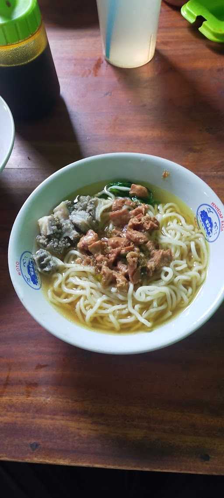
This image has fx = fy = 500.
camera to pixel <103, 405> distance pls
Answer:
From where the picture was taken, pixel <103, 405> is about 38.9 cm away.
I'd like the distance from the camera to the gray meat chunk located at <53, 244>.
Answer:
The gray meat chunk located at <53, 244> is at a depth of 43.2 cm.
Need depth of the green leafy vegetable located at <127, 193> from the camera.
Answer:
The distance from the camera to the green leafy vegetable located at <127, 193> is 46.1 cm.
